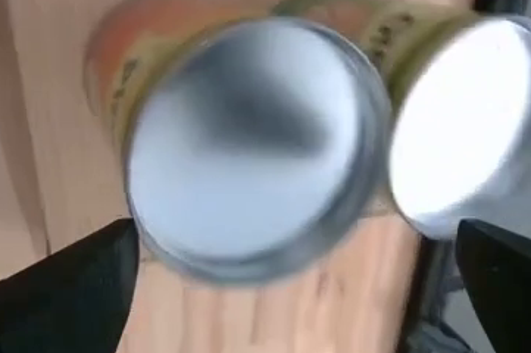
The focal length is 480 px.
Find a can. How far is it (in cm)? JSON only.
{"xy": [239, 97], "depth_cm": 10.4}
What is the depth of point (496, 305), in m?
0.092
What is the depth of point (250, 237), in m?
0.115
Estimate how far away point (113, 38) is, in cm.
14.9
